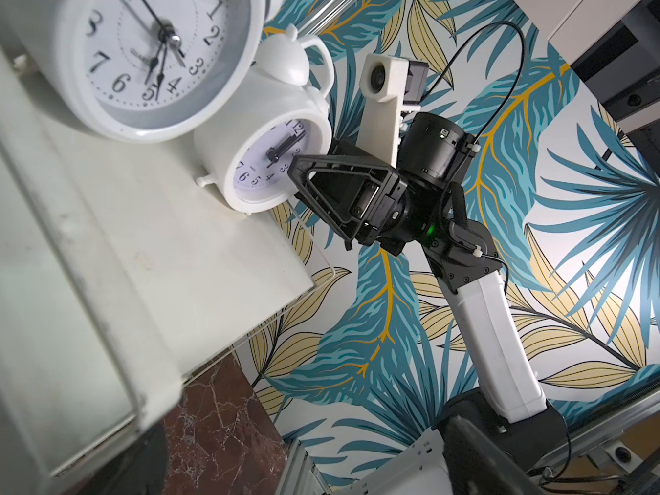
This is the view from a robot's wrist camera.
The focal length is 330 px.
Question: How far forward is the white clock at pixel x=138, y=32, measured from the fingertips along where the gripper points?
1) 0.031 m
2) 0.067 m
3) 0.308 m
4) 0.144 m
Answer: 2

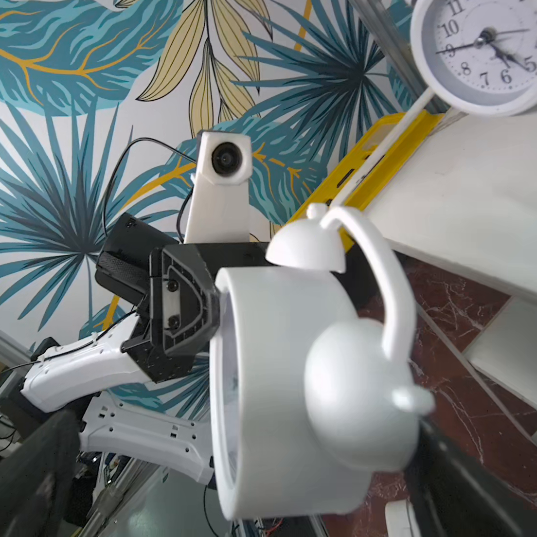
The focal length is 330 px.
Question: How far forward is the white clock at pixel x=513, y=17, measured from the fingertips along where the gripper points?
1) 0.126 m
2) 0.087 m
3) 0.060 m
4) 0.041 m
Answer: 1

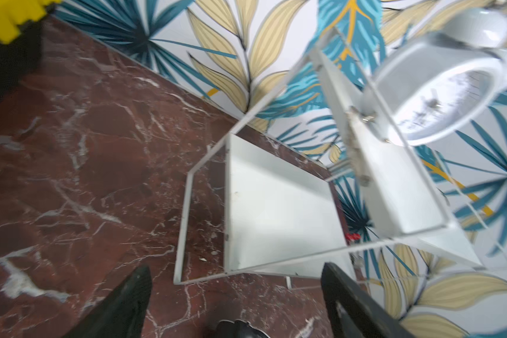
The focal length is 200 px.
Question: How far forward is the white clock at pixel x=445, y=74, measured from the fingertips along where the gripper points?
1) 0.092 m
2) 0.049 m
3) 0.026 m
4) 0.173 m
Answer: 1

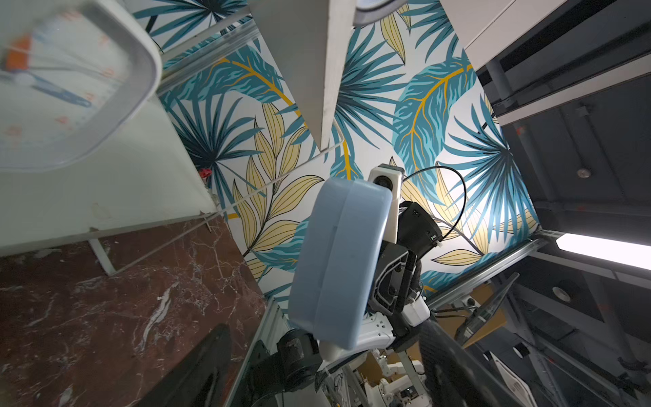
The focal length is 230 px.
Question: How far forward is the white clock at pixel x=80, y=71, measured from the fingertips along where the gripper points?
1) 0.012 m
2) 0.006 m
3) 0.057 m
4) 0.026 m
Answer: 3

